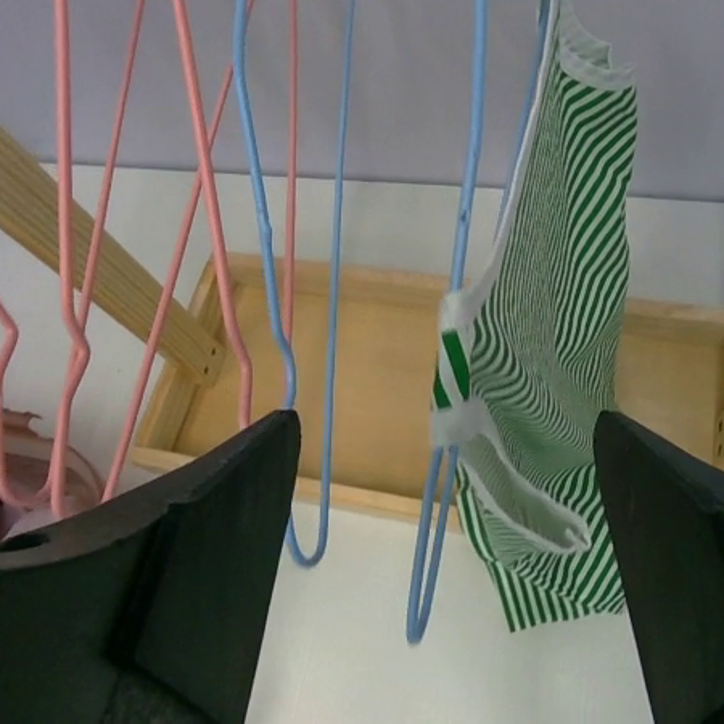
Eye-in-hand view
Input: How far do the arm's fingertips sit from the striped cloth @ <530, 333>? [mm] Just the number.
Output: 128
